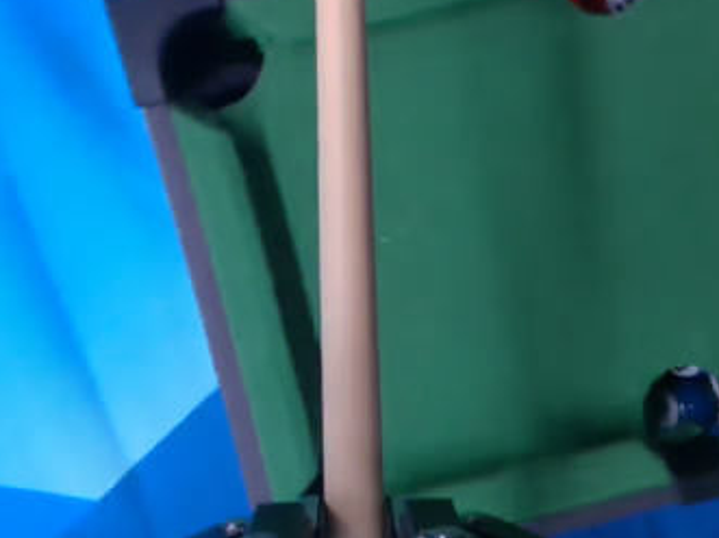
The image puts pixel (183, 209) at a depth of thirty-five centimetres.
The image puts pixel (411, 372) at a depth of thirty-eight centimetres.
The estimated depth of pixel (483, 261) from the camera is thirty-seven centimetres.
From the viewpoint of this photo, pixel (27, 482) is forty-four centimetres away.
